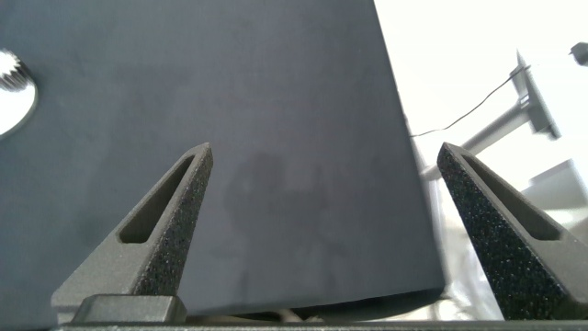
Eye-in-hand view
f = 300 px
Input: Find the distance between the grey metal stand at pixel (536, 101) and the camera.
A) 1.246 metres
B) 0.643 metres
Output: B
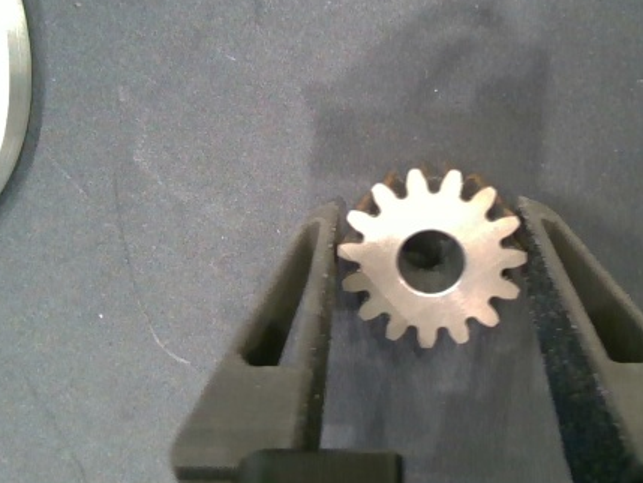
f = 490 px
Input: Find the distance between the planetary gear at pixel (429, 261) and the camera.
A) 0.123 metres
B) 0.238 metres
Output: A
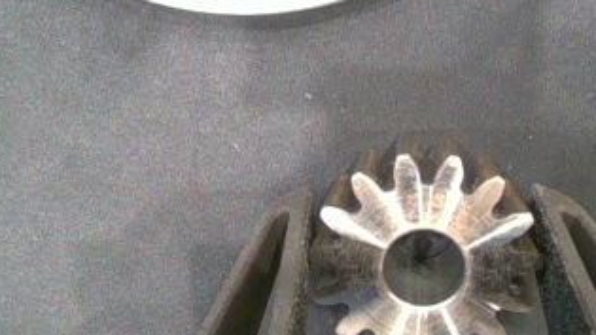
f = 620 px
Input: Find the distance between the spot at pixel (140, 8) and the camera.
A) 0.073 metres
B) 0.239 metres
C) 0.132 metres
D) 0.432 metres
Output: C
